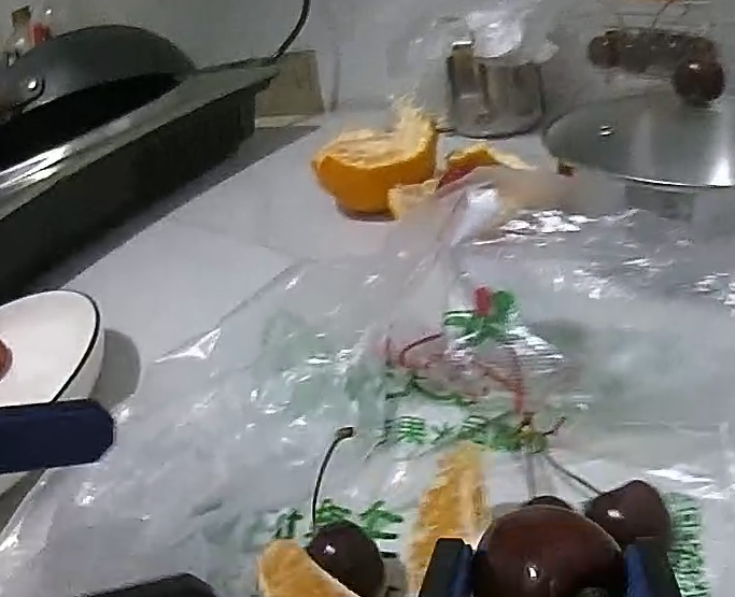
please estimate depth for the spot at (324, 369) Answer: roughly 9.7 inches
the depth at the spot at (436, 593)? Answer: roughly 3.9 inches
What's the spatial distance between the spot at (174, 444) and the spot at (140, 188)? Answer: roughly 15.8 inches
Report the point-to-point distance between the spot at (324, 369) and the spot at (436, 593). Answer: roughly 6.0 inches
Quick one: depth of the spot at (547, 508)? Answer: roughly 4.6 inches
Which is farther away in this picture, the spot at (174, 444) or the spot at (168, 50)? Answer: the spot at (168, 50)
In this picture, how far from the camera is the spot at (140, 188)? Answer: roughly 22.9 inches
